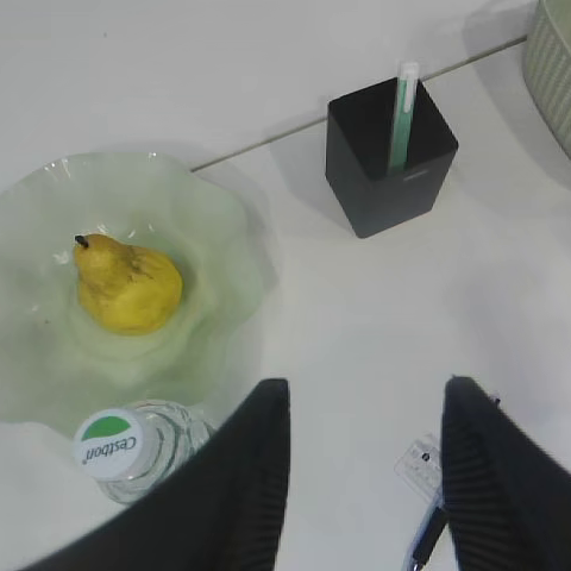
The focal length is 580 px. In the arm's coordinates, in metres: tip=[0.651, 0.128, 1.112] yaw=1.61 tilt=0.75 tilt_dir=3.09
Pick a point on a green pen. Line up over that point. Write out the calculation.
Green pen: pixel (409, 70)
Where the gripper would land: (321, 474)
Error right in the image ≈ 0.051 m
Error up in the image ≈ 0.276 m
Image right, in the arm's axes = (cos(yaw), sin(yaw)) = (cos(1.61), sin(1.61)) = (-0.039, 0.999)
Image up, in the arm's axes = (-sin(yaw), cos(yaw)) = (-0.999, -0.039)
Move = error right × image right + error up × image up = 0.051 × (-0.039, 0.999) + 0.276 × (-0.999, -0.039) = (-0.278, 0.040) m
New position = tip + move = (0.651, 0.128) + (-0.278, 0.040) = (0.373, 0.168) m
Length of the move = √((-0.278)² + 0.040²) = 0.281 m
Already lined up (within 0.02 m)? 0.281 ≥ 0.02, so no
